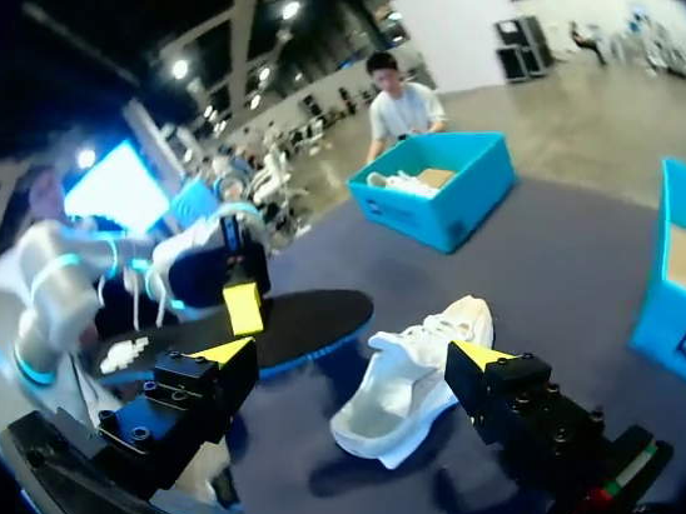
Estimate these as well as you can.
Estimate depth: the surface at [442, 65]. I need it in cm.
approx. 443.2 centimeters

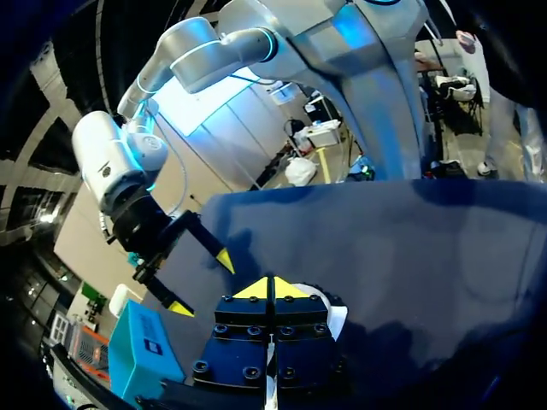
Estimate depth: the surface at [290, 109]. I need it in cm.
approx. 261.9 centimeters

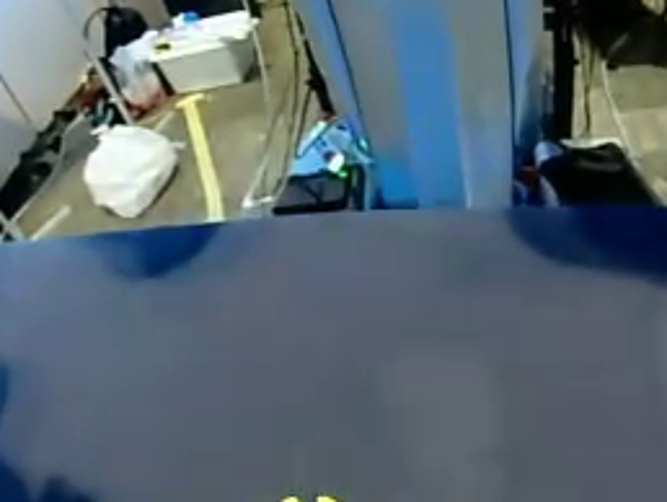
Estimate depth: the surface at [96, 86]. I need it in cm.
approx. 248.2 centimeters

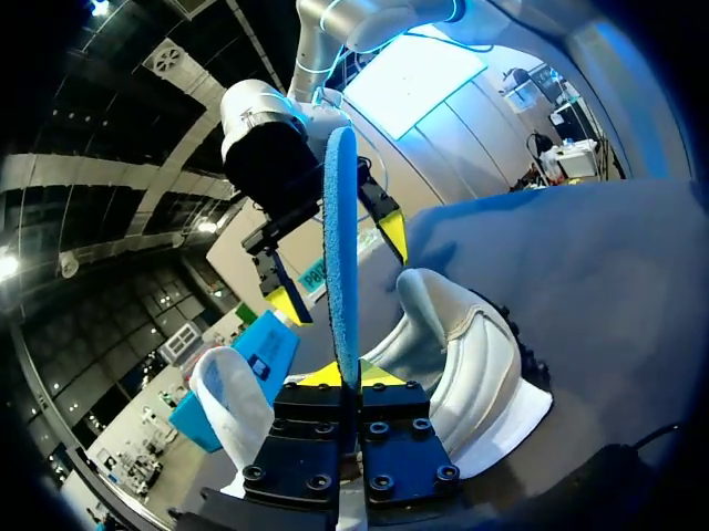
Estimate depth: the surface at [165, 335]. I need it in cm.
approx. 572.9 centimeters

